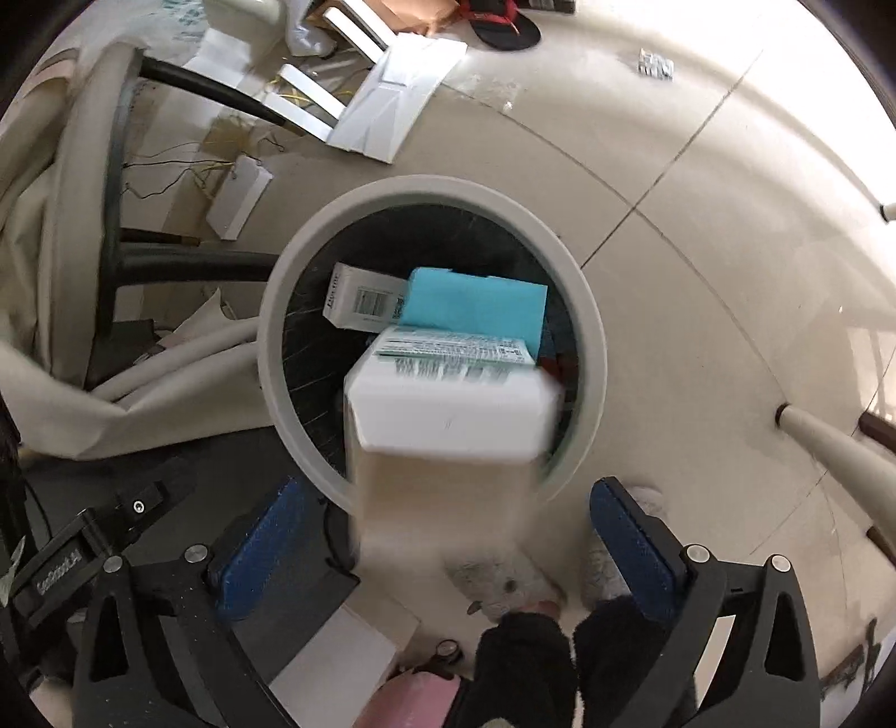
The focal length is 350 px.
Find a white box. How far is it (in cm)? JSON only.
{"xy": [362, 299], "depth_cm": 23.8}
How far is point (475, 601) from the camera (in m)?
0.469
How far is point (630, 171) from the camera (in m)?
0.340
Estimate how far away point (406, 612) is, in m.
0.581
